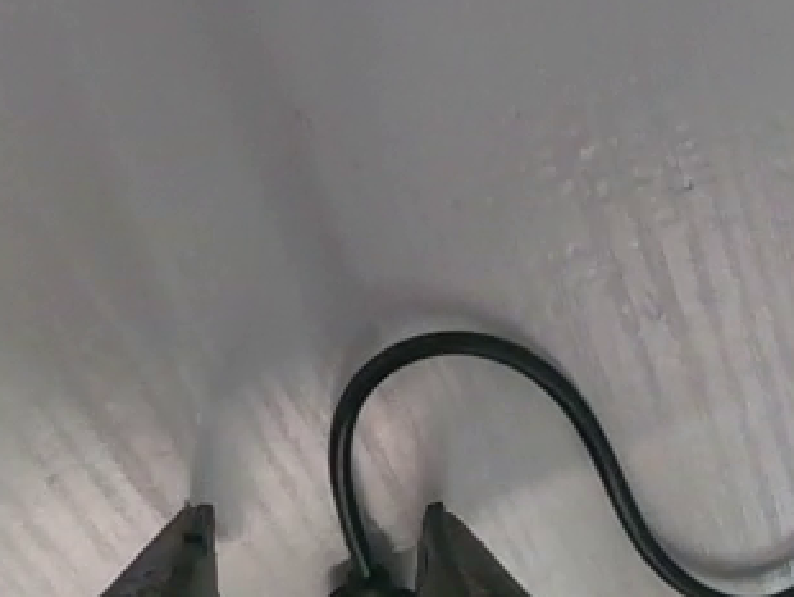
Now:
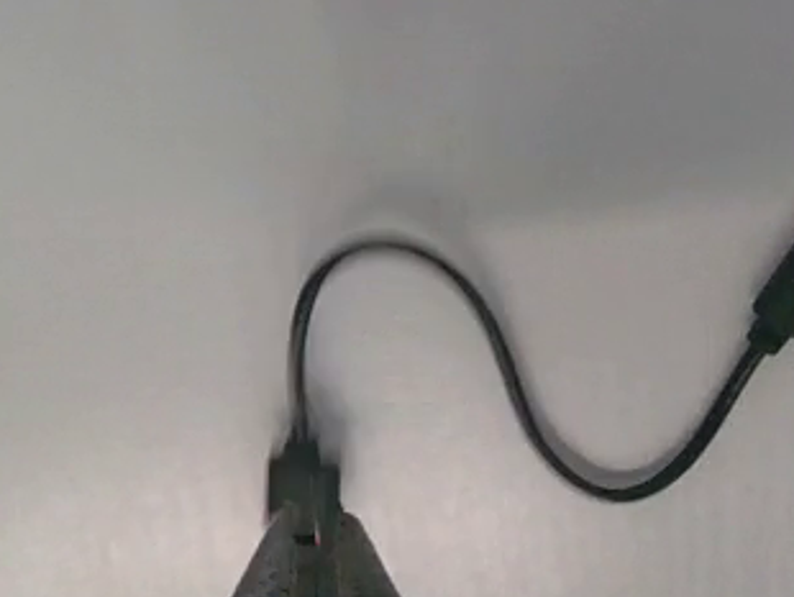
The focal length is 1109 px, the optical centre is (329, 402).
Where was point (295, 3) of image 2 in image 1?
out of view
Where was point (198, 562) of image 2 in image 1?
out of view
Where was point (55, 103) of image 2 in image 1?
out of view
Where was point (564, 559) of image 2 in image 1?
out of view
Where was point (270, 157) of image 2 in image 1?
out of view
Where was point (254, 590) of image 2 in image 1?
on the gripper
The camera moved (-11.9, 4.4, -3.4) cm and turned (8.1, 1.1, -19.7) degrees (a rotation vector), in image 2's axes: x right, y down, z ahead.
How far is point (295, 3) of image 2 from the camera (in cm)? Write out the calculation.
Match in image 1: out of view, so can't triangulate
Depth ~ 17.8 cm
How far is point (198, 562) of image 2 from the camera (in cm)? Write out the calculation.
Match in image 1: out of view, so can't triangulate
Depth ~ 22.2 cm
